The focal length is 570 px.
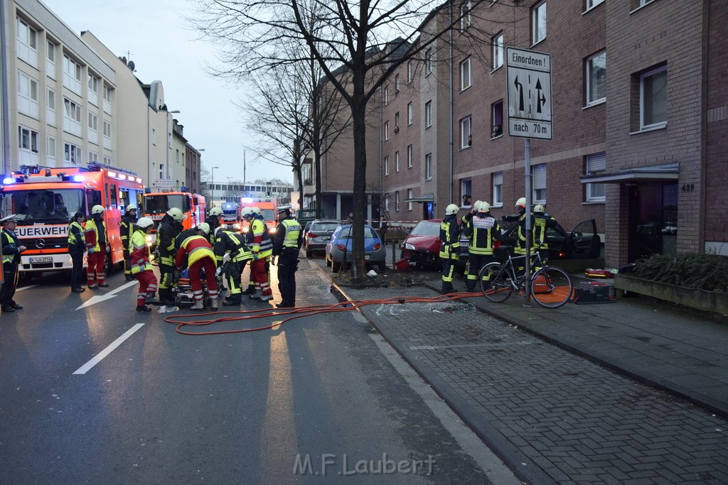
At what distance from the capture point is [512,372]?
5.81 metres

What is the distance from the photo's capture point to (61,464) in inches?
147

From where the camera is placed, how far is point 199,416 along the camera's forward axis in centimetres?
467

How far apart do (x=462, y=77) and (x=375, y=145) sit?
799 inches

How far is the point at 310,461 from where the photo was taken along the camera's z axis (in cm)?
379

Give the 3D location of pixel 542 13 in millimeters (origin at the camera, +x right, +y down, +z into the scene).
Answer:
(5852, -7546, 18641)

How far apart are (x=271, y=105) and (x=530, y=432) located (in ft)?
91.6

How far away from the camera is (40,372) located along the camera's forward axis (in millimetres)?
5988

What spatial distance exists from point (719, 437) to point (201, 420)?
3899 mm

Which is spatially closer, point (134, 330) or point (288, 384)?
point (288, 384)

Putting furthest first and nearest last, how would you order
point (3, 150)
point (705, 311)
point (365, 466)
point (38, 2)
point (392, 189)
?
1. point (392, 189)
2. point (38, 2)
3. point (3, 150)
4. point (705, 311)
5. point (365, 466)

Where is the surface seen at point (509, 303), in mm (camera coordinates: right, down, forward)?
(2493, 1048, 9727)

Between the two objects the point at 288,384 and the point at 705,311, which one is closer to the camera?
the point at 288,384

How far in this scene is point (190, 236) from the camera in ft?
31.1

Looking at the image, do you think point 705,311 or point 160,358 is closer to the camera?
point 160,358

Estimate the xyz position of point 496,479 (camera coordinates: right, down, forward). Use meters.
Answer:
(0.83, 1.49, 3.57)

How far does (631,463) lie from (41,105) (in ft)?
111

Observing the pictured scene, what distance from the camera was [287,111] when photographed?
30734 millimetres

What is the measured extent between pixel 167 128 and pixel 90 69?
21.4 feet

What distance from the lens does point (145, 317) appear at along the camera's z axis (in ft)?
30.3

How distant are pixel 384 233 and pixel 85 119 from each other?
2307 cm

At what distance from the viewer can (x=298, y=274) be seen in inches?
649

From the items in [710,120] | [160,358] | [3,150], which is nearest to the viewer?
[160,358]
